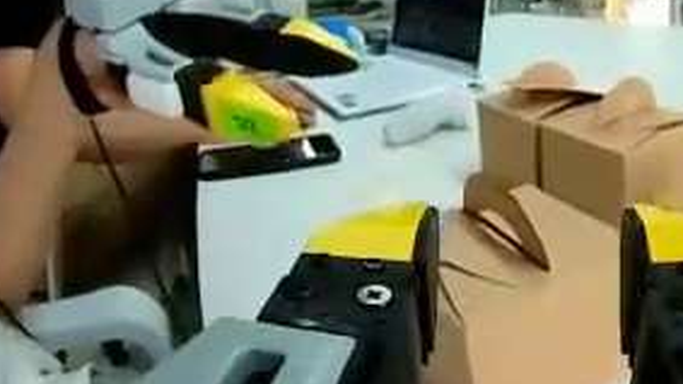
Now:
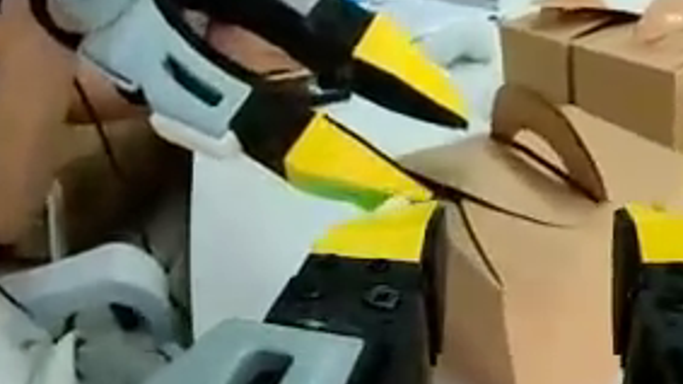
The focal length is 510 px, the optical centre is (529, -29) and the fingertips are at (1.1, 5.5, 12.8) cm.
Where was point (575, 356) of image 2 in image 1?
out of view
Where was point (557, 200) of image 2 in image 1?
[514, 266]
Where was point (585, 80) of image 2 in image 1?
[550, 158]
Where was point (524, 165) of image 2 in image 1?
[488, 237]
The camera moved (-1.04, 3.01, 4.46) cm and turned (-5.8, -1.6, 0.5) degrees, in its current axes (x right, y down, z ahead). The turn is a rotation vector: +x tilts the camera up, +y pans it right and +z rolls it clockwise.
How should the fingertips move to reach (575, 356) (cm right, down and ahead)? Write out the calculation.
In image 1: out of view, so can't triangulate
Depth by eye ≈ 13.5 cm
Right of the camera ≈ 1.5 cm
Down from the camera ≈ 12.9 cm
From the fingertips = (right, down, depth) - fingertips = (1.5, 12.9, 13.5) - (1.1, 5.5, 12.8) = (0.4, 7.4, 0.7) cm
Between the fingers? no
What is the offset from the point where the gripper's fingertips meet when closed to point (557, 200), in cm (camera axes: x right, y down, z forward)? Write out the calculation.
In image 1: (514, 266)
Lens distortion: too large to triangulate
Depth by eye ≈ 15.5 cm
Right of the camera ≈ 0.9 cm
Down from the camera ≈ 7.5 cm
From the fingertips = (right, down, depth) - fingertips = (0.9, 7.5, 15.5) - (1.1, 5.5, 12.8) = (-0.2, 2.0, 2.7) cm
Between the fingers? no
